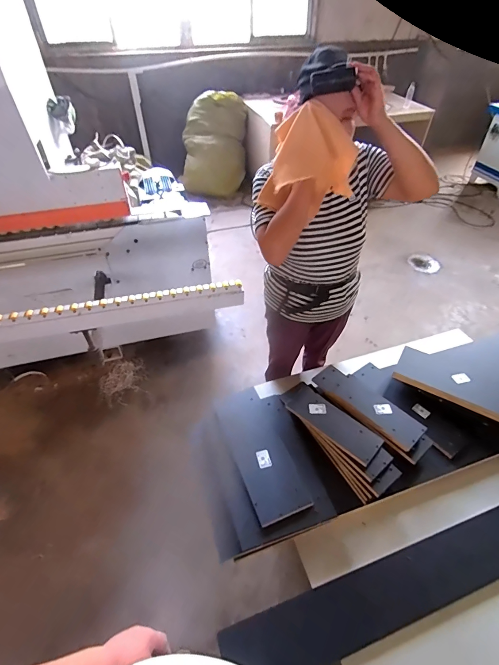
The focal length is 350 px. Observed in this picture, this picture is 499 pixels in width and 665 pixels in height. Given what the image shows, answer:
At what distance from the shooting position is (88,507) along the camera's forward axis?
5.182 feet

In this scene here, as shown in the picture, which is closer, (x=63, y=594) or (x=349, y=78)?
(x=349, y=78)

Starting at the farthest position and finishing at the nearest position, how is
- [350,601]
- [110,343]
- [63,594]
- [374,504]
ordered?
[110,343], [63,594], [374,504], [350,601]

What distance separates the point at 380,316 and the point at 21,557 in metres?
2.417

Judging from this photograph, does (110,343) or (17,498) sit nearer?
(17,498)

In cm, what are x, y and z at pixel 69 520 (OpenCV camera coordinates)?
(-78.9, 82.6, 153.2)

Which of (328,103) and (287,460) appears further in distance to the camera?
(287,460)

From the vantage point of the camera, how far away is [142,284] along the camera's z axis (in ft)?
6.254

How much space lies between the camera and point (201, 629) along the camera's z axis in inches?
44.67

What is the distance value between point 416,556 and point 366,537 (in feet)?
0.492

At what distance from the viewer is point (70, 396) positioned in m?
2.071

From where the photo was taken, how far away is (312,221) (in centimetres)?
108.7

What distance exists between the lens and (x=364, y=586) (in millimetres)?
1063

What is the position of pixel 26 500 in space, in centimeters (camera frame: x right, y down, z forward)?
(-103.2, 77.8, 161.7)

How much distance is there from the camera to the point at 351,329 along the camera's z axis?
2.464 metres

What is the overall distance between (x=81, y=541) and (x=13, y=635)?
0.326 metres

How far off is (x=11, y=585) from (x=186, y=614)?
28.24 inches

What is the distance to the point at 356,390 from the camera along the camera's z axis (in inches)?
55.26

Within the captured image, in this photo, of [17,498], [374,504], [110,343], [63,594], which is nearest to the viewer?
[374,504]

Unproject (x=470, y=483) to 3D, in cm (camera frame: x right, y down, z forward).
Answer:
(78.5, 53.6, 124.3)

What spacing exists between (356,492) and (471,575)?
39.6cm

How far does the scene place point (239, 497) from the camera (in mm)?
1200

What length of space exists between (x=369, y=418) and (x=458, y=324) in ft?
5.472
